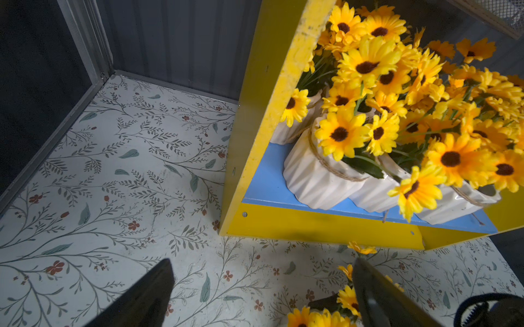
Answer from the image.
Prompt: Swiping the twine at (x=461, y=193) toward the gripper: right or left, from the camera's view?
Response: left

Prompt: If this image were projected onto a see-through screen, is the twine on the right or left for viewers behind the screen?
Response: left

